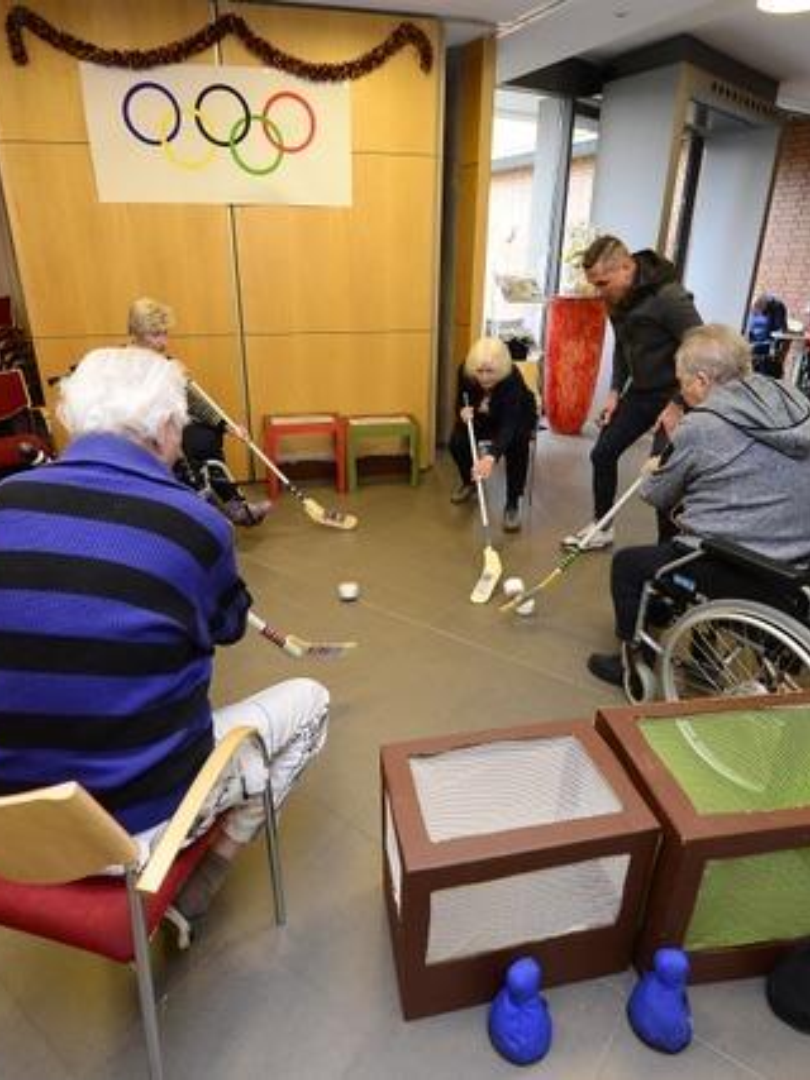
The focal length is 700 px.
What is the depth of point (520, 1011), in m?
1.347
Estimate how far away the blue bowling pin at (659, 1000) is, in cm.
135.8
